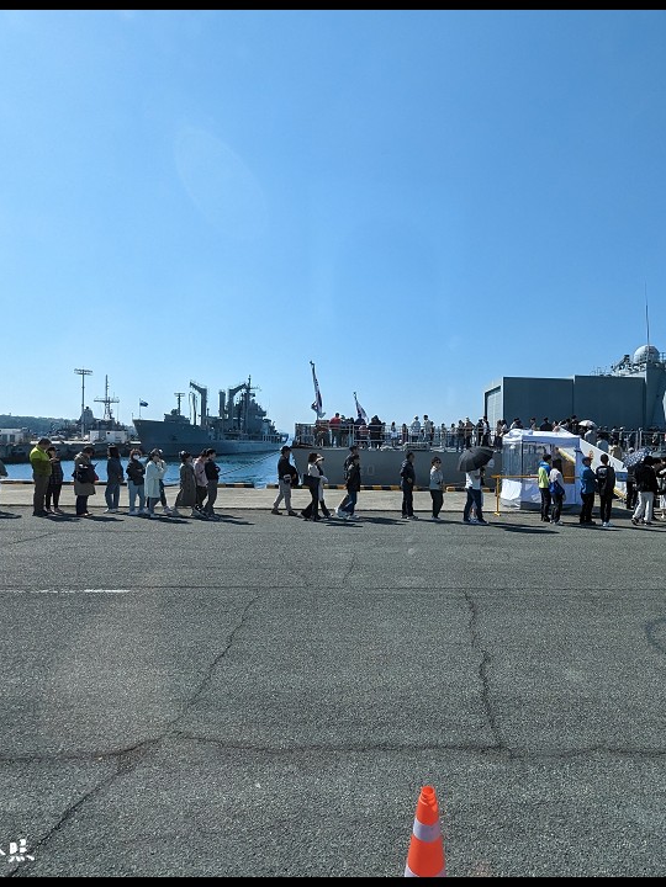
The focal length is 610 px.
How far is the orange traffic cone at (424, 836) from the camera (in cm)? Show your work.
Edges: (424, 785), (424, 877)
Real span: about 37.4 cm
Apparent span = 877 - 785 = 92 px
Depth = focal length * real span / apparent span = 610 * 37.4 / 92 = 248.0 cm
